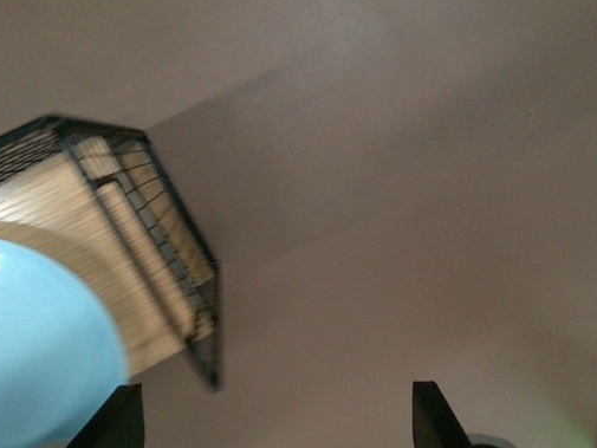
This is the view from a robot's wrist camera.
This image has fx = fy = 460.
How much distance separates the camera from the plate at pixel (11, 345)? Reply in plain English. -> Close to 28.7 cm.
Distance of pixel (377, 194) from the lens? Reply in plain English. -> I'd estimate 49.2 cm.
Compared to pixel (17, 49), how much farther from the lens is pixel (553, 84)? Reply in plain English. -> About 8.4 cm further away.
